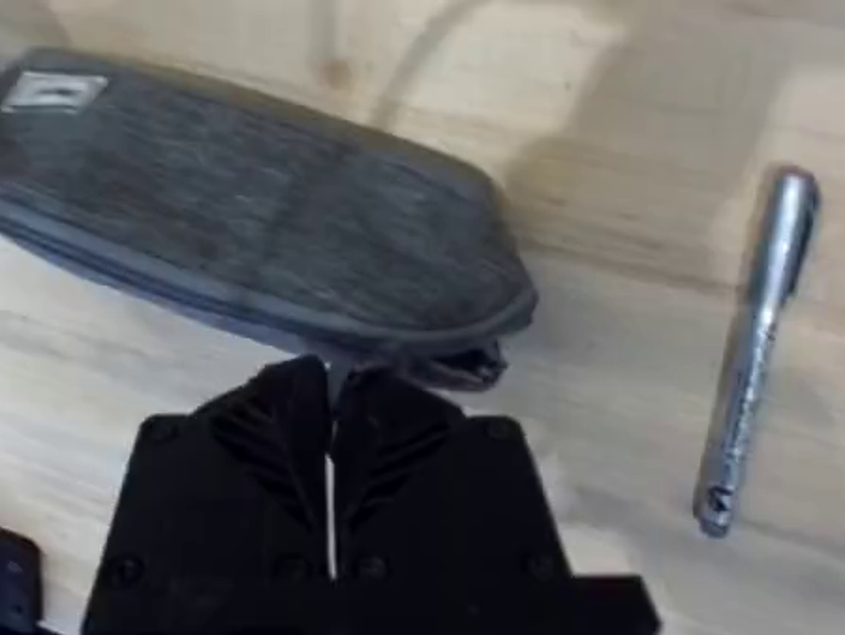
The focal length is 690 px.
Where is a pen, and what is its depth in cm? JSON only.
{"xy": [753, 348], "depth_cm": 24.3}
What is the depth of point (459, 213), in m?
0.233
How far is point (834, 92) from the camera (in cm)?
21.6
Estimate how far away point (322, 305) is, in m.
0.217
